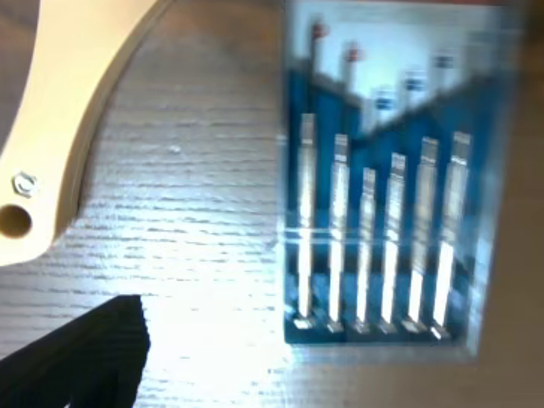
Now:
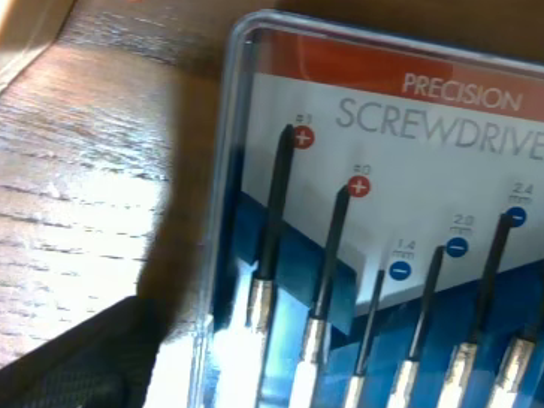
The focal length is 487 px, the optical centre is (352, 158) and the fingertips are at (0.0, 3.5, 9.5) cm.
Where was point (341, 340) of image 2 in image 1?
[358, 146]
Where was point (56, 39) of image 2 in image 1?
out of view
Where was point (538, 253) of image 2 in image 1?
[457, 81]
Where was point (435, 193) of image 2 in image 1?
[395, 53]
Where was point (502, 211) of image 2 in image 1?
[433, 59]
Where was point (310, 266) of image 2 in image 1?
[333, 106]
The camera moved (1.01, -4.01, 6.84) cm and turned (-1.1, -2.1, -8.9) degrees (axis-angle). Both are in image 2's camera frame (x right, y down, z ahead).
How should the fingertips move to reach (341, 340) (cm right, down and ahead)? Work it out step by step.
Same point in image 1: (358, 146)
Lens distortion: small
Without the rotation = (358, 146) rotated by (1.1, 2.1, 8.9) degrees = (378, 139)
Disparity in y = 139 - 340 = -201 px
Pixels from centre = 139 - 158 = -19 px
Depth = (focal length * move down - pixels from centre * move ahead) / disparity = (487 * (-4.01) - (-19) * 6.84) / (-201) = (-1952.87 - (-129.96)) / (-201) = -1822.91 / (-201) = 9.1 cm
Right of the camera = (x - centre x) * depth / focal length = (341 - 352) * 9.1 / 487 = -0.2 cm
Down from the camera = (y - centre y) * depth / focal length = (340 - 158) * 9.1 / 487 = 3.4 cm
From the fingertips = (right, down, depth) - fingertips = (-0.2, 3.4, 9.1) - (0.0, 3.5, 9.5) = (-0.2, -0.1, -0.4) cm
Is that point where the fingertips would close? yes
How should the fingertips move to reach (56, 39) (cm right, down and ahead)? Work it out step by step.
Same point in image 1: out of view, so can't triangulate
Depth: about 8.2 cm
Right of the camera = (x - centre x) * depth / focal length = (56 - 352) * 8.2 / 487 = -5.0 cm
Down from the camera = (y - centre y) * depth / focal length = (39 - 158) * 8.2 / 487 = -2.0 cm
From the fingertips = (right, down, depth) - fingertips = (-5.0, -2.0, 8.2) - (0.0, 3.5, 9.5) = (-5.0, -5.5, -1.3) cm
Is that point where the fingertips would close? no
